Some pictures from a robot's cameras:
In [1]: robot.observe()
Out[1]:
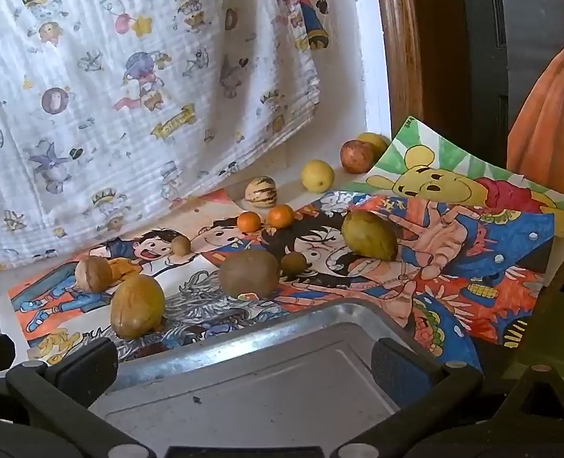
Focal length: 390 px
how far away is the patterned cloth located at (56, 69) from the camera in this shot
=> approx. 0.409 meters
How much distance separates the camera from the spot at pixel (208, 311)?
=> approx. 0.409 meters
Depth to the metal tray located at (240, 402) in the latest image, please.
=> approx. 0.291 meters
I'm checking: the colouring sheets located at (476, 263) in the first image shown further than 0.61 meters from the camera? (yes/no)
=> no
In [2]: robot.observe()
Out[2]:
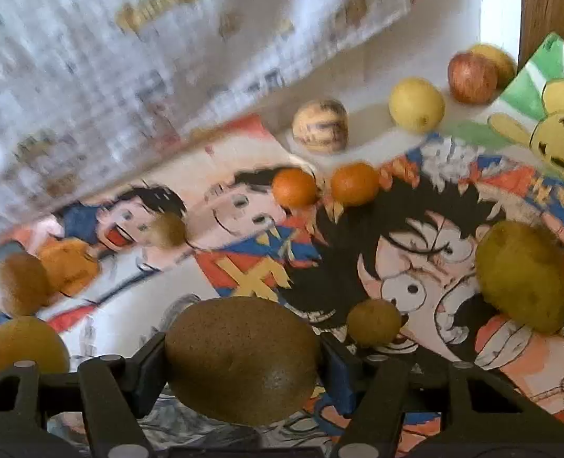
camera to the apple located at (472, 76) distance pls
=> approx. 0.390 meters
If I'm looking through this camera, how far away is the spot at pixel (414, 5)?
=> approx. 0.389 meters
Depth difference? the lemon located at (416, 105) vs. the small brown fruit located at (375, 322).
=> approx. 0.147 meters
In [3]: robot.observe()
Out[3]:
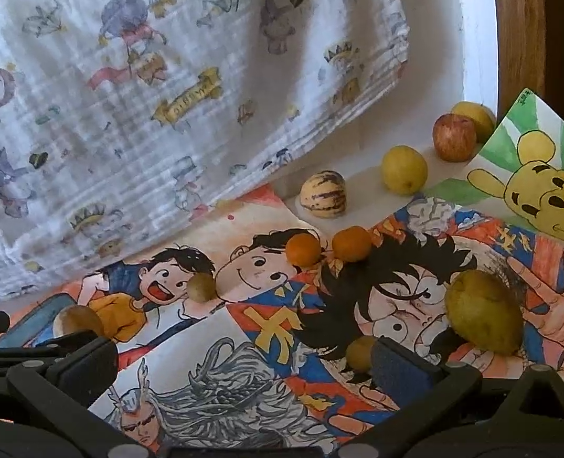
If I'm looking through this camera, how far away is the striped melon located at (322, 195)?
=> approx. 0.413 meters
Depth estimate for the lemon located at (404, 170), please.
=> approx. 0.428 meters
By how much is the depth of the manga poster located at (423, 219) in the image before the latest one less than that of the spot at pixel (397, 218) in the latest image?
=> 0.137 meters
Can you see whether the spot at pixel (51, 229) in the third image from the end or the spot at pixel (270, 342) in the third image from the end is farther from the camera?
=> the spot at pixel (51, 229) in the third image from the end
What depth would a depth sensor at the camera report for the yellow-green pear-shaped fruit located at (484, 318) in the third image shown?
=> approx. 0.248 meters
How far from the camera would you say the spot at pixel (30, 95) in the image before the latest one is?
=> approx. 0.237 meters
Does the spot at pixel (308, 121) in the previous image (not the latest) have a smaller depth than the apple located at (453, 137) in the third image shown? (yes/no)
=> yes
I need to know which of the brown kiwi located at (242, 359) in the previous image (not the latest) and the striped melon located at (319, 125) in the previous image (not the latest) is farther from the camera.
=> the striped melon
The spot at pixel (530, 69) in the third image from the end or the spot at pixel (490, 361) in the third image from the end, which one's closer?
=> the spot at pixel (490, 361) in the third image from the end
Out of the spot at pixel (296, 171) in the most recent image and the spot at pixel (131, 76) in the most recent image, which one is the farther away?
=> the spot at pixel (296, 171) in the most recent image
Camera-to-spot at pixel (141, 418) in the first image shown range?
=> approx. 0.279 meters
